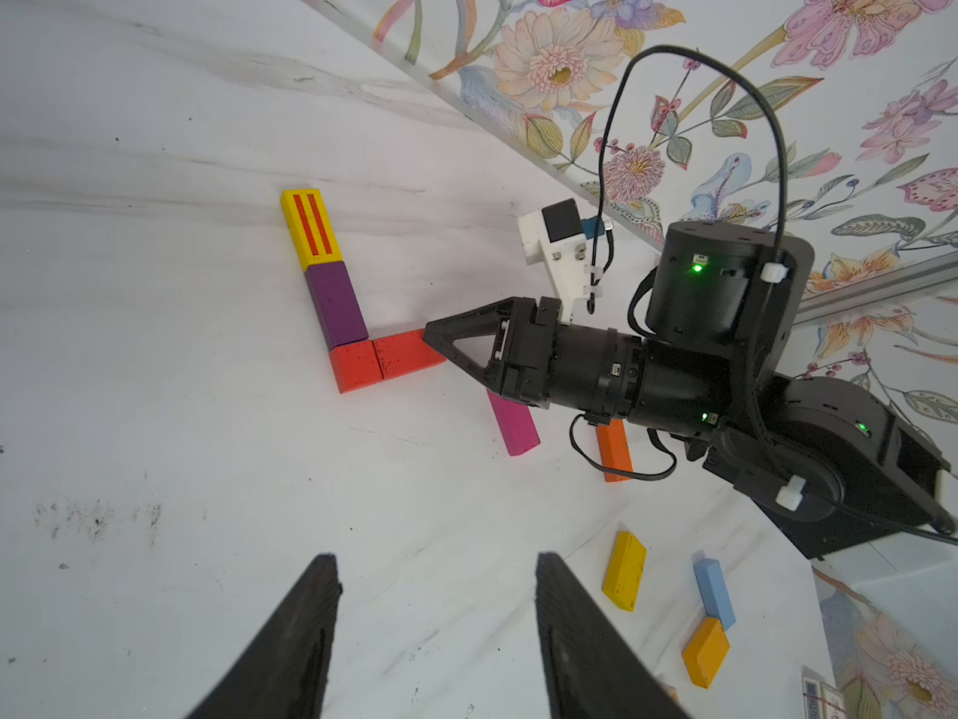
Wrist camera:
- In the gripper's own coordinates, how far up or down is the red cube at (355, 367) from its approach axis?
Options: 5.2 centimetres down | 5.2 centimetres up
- 5.2 centimetres down
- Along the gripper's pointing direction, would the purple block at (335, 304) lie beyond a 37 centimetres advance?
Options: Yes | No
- No
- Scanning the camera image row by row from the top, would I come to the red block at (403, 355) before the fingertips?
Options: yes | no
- yes
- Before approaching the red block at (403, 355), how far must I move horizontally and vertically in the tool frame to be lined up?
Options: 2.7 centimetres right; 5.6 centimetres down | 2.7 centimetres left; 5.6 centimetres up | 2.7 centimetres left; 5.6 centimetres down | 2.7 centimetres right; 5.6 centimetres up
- 2.7 centimetres left; 5.6 centimetres down
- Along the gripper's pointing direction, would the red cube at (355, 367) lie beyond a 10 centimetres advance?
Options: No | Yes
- Yes
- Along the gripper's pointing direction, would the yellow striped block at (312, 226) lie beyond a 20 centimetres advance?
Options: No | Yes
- Yes
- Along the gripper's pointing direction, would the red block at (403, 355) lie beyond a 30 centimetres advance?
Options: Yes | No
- No
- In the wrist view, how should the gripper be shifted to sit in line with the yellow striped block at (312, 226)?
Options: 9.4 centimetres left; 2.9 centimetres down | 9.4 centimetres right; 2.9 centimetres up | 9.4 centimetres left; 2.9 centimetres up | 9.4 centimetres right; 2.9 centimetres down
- 9.4 centimetres left; 2.9 centimetres up
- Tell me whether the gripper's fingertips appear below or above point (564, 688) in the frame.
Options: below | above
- above
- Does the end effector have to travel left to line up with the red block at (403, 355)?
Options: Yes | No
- Yes
